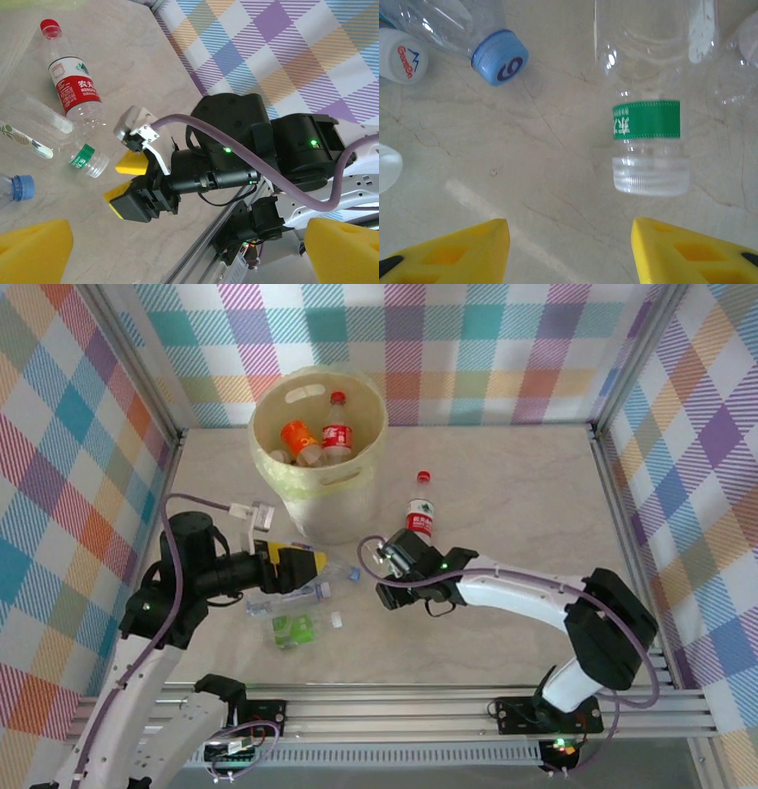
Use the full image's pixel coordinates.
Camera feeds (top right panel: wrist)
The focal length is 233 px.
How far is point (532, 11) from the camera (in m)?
0.171
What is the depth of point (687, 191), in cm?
15.3
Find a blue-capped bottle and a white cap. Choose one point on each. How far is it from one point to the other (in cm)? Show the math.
Blue-capped bottle: pixel (499, 57), depth ≈ 12.7 cm
White cap: pixel (399, 54), depth ≈ 14.2 cm
Offset in the image plane ≈ 6.6 cm
Depth offset = 14.2 − 12.7 = 1.5 cm
Total distance = √(offset in the image plane² + depth offset²) = √(6.6² + 1.5²) = 6.8 cm
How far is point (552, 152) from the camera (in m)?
0.165
